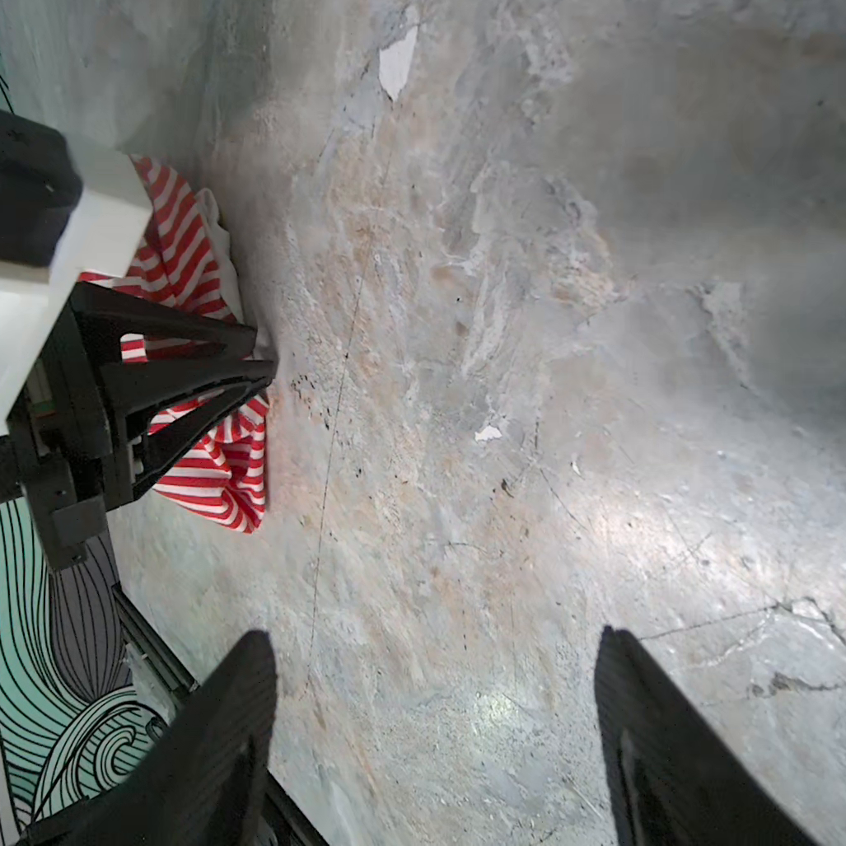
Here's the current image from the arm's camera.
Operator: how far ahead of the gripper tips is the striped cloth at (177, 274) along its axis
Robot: Close to 0.19 m.
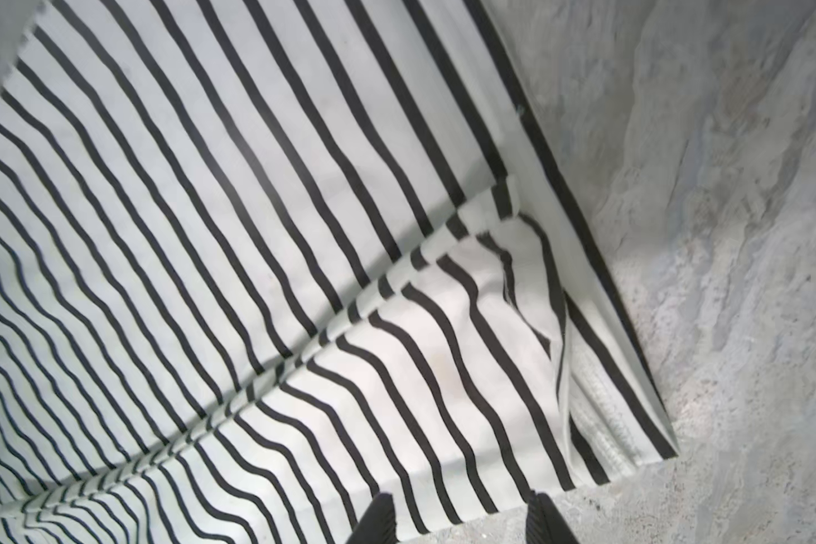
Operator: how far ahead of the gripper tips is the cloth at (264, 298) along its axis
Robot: Close to 0.10 m.
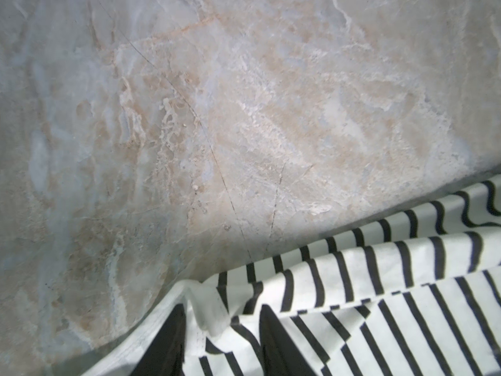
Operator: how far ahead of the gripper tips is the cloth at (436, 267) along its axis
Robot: Close to 0.03 m.
